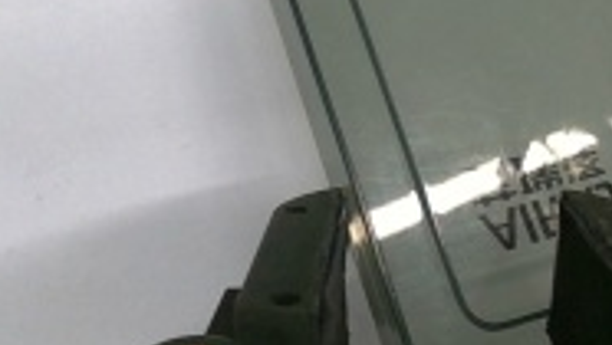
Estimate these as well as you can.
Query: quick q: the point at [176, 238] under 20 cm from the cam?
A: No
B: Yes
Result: B: Yes
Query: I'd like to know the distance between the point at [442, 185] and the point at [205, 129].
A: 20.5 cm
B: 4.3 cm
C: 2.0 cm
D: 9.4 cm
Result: B: 4.3 cm
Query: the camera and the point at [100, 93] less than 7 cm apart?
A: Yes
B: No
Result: B: No
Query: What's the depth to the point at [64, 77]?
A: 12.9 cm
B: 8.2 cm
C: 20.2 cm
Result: A: 12.9 cm
